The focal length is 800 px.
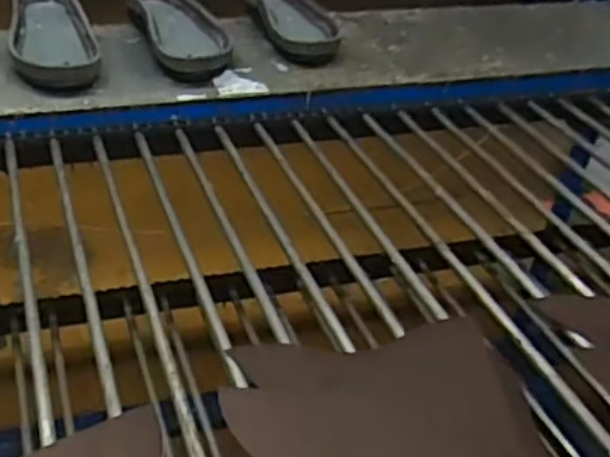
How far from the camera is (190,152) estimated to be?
3.361 ft

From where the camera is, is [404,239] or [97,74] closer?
[404,239]

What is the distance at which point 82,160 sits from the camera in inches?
39.25

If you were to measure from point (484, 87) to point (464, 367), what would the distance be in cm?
62.8

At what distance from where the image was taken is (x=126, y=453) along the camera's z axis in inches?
24.89

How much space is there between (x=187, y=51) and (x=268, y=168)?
0.267 meters

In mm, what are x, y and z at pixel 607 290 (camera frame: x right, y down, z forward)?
(327, 67, 907)

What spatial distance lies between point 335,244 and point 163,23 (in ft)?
1.779

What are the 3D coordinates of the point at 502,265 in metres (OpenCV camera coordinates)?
(0.218, 0.041, 0.913)

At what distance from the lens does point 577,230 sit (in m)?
1.016

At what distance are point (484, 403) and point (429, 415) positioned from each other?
57 millimetres

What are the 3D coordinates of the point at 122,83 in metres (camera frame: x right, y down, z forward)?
(-0.258, -0.206, 1.112)

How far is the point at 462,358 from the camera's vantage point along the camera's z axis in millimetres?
769

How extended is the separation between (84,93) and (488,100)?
0.595 metres

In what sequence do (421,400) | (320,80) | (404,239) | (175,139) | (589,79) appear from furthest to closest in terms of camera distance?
1. (589,79)
2. (320,80)
3. (175,139)
4. (404,239)
5. (421,400)

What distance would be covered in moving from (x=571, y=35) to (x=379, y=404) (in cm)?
93.4

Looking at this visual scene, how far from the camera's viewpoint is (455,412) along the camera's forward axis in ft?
2.304

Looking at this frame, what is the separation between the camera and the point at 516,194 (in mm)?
1041

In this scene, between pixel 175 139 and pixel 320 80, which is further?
pixel 320 80

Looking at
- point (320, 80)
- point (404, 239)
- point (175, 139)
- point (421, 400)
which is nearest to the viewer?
point (421, 400)

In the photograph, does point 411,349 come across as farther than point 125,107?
No

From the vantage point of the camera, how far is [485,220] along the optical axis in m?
0.988

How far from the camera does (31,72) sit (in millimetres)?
1083
